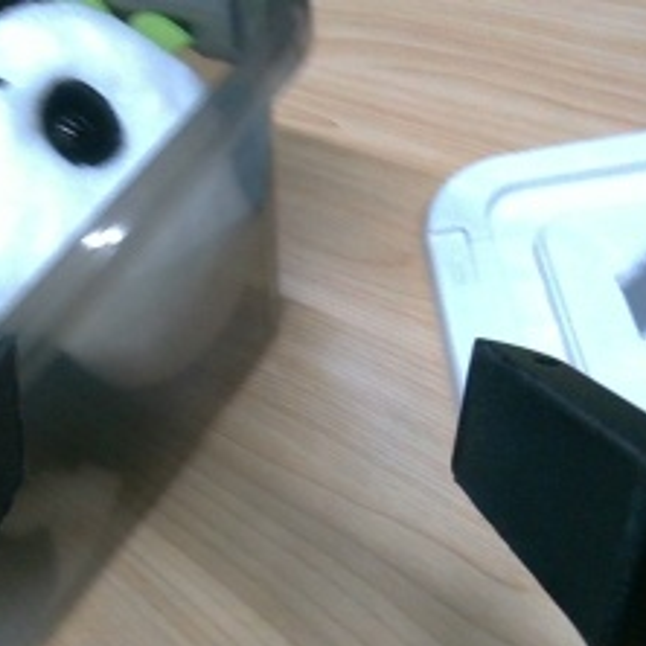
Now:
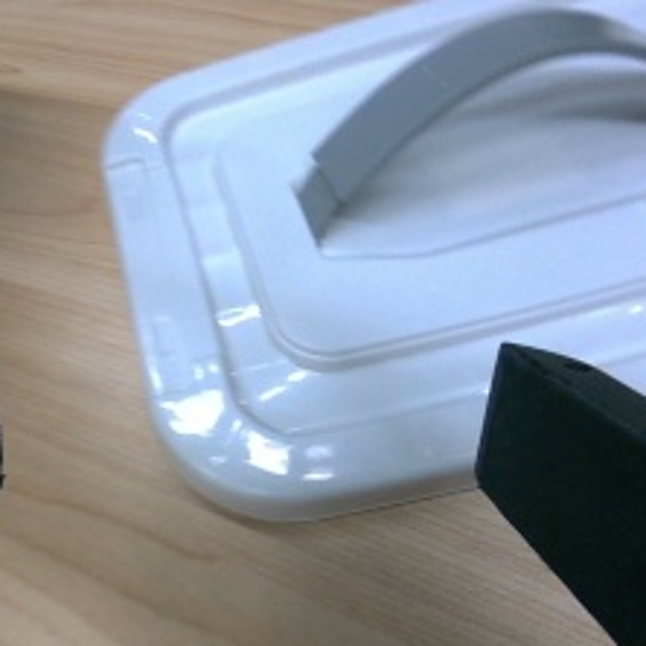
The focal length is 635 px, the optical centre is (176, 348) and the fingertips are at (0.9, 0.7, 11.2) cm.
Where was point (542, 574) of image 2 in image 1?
out of view
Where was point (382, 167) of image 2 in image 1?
out of view
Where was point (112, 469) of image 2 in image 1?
[427, 495]
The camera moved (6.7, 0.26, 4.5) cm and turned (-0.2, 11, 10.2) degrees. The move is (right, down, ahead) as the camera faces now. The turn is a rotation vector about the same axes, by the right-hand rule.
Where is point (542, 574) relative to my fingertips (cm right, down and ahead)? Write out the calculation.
Match in image 1: out of view, so can't triangulate
Depth by eye: about 14.4 cm
Right of the camera = (x - centre x) * depth / focal length = (542 - 176) * 14.4 / 635 = 8.3 cm
Down from the camera = (y - centre y) * depth / focal length = (574 - 348) * 14.4 / 635 = 5.1 cm
Offset = (right, down, depth) - fingertips = (8.3, 5.1, 14.4) - (0.9, 0.7, 11.2) = (7.4, 4.4, 3.2) cm
If I closed now, would that point be between the fingertips? no
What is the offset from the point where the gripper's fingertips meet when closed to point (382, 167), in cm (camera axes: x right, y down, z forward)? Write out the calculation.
Match in image 1: out of view, so can't triangulate
Depth by eye: about 19.9 cm
Right of the camera = (x - centre x) * depth / focal length = (382 - 176) * 19.9 / 635 = 6.5 cm
Down from the camera = (y - centre y) * depth / focal length = (167 - 348) * 19.9 / 635 = -5.7 cm
Offset = (right, down, depth) - fingertips = (6.5, -5.7, 19.9) - (0.9, 0.7, 11.2) = (5.6, -6.4, 8.7) cm
If I closed now, would that point be between the fingertips? no
